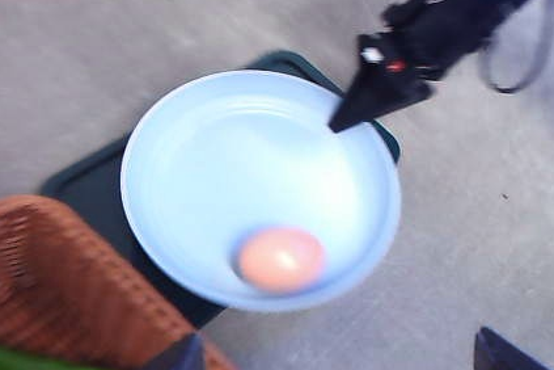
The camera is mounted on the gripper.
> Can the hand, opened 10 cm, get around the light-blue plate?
No
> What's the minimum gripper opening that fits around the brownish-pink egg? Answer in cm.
Something like 6.3 cm.
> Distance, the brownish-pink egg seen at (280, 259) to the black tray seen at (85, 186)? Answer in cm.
They're about 17.0 cm apart.
